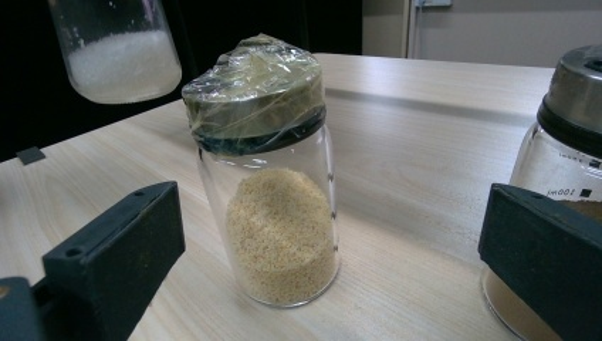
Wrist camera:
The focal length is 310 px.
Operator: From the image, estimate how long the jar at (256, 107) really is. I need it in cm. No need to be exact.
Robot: 12 centimetres
